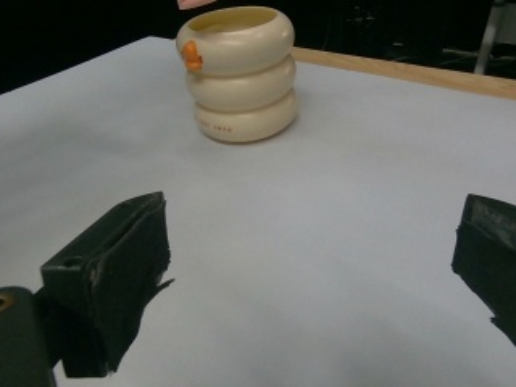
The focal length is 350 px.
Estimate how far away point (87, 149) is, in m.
0.349
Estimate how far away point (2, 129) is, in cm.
40.1
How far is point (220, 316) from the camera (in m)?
0.195
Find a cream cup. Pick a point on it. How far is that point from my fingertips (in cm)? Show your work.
Where the fingertips would meet: pixel (302, 220), depth ≈ 11.2 cm
Cream cup: pixel (236, 39), depth ≈ 26.4 cm
Forward = object depth - fingertip depth = 26.4 - 11.2 = 15.2 cm
Right of the fingertips ≈ -3.8 cm
Down from the fingertips ≈ -12.6 cm
Distance = √(forward² + right² + down²) = √(15.2² + (-3.8)² + (-12.6)²) = 20.1 cm
